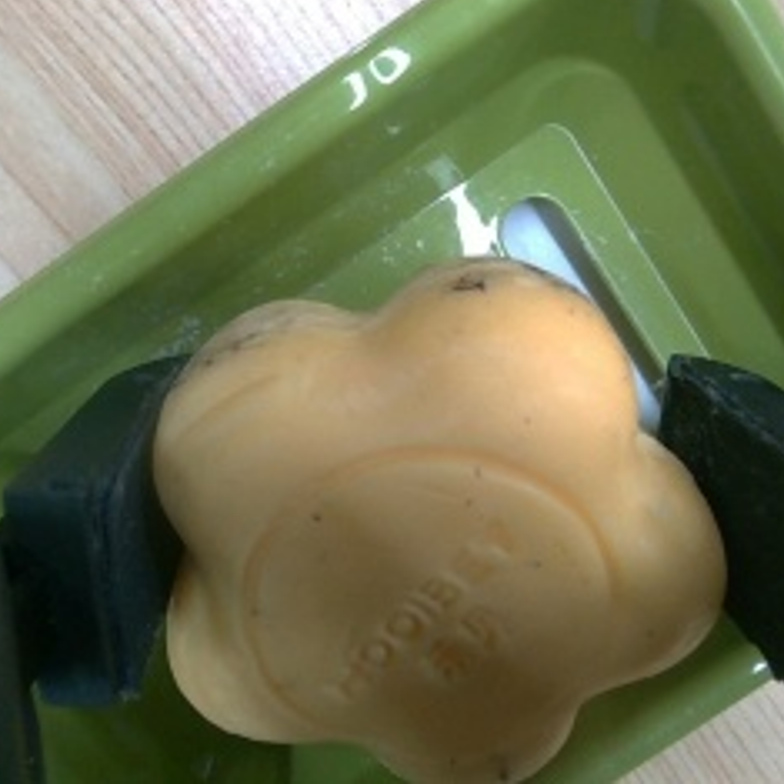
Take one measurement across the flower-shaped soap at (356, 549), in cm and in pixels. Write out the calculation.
Real size: about 5.2 cm
Opposite edges: (176, 591), (690, 474)
Size in pixels = sqrt((690 - 176)^2 + (591 - 474)^2) = 527 px
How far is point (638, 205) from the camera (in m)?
0.10
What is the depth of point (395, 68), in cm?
8.1
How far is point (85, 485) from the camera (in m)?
0.06
